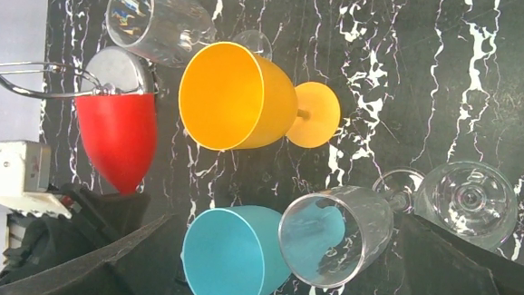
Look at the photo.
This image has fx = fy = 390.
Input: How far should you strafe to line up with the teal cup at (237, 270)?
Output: left: 44 mm
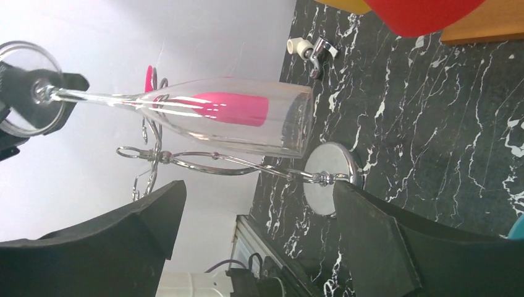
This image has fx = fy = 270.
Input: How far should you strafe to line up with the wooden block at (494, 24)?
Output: right: 266 mm
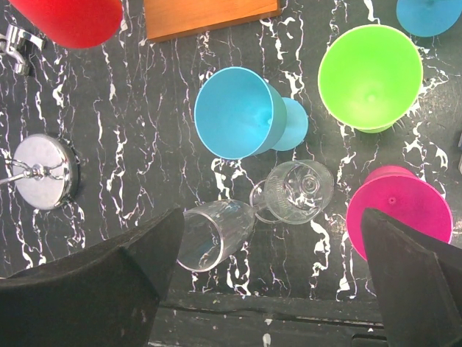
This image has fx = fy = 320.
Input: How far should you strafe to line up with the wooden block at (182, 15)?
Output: left: 124 mm
